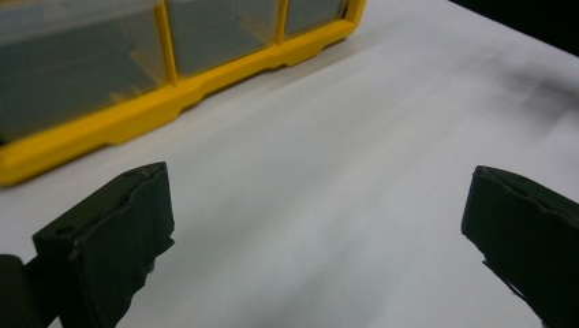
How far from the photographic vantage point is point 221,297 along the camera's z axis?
0.168m

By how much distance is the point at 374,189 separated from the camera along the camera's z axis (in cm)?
23.6

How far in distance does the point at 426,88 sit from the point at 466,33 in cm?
20.4

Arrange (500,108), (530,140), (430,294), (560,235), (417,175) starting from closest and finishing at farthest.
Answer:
(560,235) < (430,294) < (417,175) < (530,140) < (500,108)

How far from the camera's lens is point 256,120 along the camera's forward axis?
0.265 m

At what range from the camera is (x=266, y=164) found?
0.772ft

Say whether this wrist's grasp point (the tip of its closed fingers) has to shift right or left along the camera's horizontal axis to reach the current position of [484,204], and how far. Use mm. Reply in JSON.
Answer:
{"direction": "right", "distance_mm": 44}

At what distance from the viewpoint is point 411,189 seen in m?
0.242

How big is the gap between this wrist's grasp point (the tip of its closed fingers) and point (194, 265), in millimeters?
107

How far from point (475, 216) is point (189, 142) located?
0.206m

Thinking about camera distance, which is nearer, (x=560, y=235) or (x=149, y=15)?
(x=560, y=235)

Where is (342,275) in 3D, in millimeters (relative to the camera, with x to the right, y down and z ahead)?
(33, 70, 187)

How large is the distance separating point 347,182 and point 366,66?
0.183 m

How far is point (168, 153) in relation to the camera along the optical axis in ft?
0.746

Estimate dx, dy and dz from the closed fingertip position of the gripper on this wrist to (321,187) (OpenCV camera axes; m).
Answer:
(0.015, 0.011, 0.116)

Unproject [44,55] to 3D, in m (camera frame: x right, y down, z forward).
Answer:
(-0.140, -0.062, 0.168)

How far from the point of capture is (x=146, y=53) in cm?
21.1

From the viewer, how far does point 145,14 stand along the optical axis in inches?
7.52

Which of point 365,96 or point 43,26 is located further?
point 365,96

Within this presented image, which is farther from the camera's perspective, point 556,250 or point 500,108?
point 500,108

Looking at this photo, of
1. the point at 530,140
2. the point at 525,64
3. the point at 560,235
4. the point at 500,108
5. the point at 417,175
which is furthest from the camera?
the point at 525,64

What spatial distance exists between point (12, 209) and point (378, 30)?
17.42 inches

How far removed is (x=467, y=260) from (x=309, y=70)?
0.772 feet

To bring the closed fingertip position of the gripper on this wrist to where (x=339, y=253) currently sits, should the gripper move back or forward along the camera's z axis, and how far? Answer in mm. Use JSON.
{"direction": "forward", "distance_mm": 83}

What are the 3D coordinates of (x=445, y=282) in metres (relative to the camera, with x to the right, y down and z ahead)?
(0.103, 0.078, 0.195)

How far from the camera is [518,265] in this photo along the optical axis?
72mm
